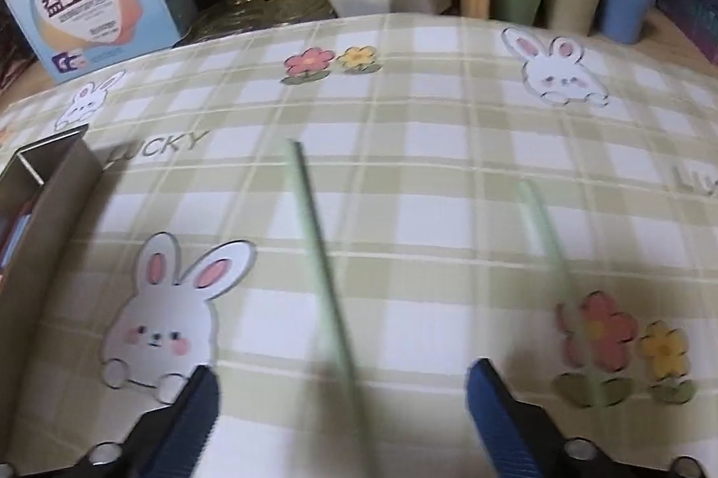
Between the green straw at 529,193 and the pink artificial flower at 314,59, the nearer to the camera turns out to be the green straw.
